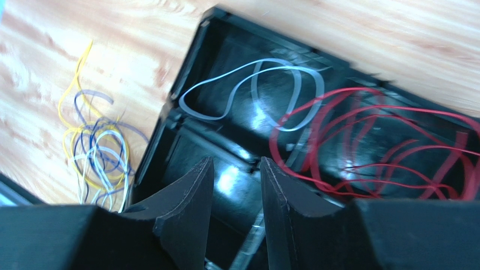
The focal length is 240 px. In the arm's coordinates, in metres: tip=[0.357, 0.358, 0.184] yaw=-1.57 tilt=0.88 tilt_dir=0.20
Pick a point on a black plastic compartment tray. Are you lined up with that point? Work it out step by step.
Black plastic compartment tray: at (232, 42)
Spot straight below the gripper: (267, 144)
Offset right in the image: about -0.043 m
Offset up in the image: about 0.129 m
Image right, in the arm's axes = (cos(yaw), sin(yaw)) = (cos(-1.57), sin(-1.57)) = (0.001, -1.000)
Image up, in the arm's axes = (-sin(yaw), cos(yaw)) = (1.000, 0.001)
Move = offset right * image right + offset up * image up = -0.043 * (0.001, -1.000) + 0.129 * (1.000, 0.001) = (0.129, 0.043) m
Target = tip + move = (0.357, 0.358) + (0.129, 0.043) = (0.486, 0.401) m
Distance to move = sqrt(0.129^2 + 0.043^2) = 0.136 m
Lined up (within 0.02 m)? 0.136 >= 0.02, so no
